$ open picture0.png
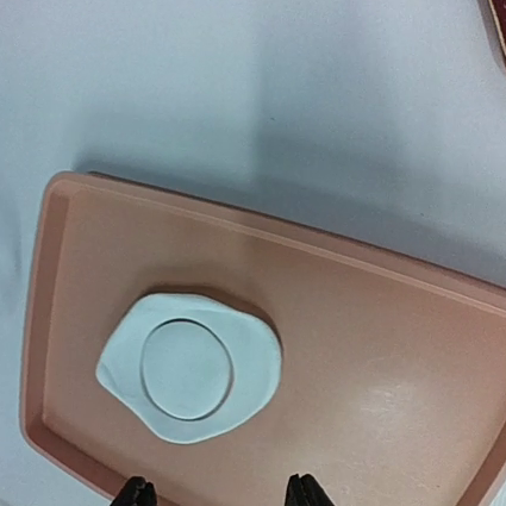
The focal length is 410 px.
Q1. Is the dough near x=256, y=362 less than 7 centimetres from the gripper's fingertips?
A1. no

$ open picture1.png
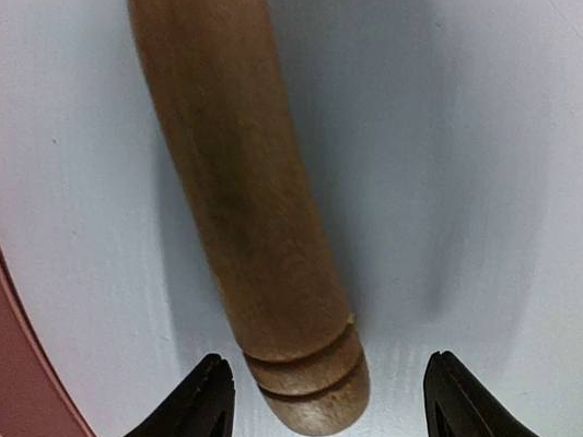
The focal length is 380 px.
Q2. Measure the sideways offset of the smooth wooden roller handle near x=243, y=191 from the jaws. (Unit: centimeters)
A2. left 2.1

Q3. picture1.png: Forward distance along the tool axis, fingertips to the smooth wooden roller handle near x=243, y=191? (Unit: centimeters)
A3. 0.7

